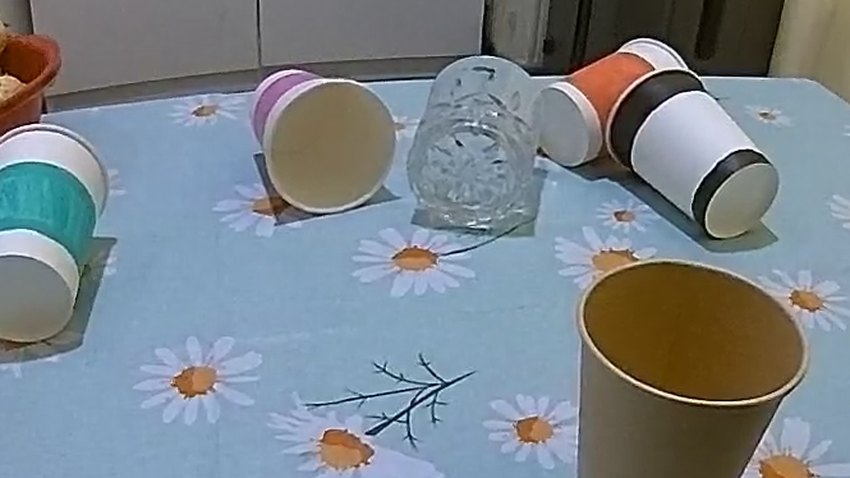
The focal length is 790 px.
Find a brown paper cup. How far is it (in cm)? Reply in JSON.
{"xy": [688, 352], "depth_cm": 26.9}
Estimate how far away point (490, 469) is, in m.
0.294
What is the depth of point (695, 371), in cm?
27.0
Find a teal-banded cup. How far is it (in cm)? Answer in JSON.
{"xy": [41, 179], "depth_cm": 31.7}
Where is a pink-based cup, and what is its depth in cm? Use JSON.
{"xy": [325, 133], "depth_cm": 40.6}
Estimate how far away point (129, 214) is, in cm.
41.1
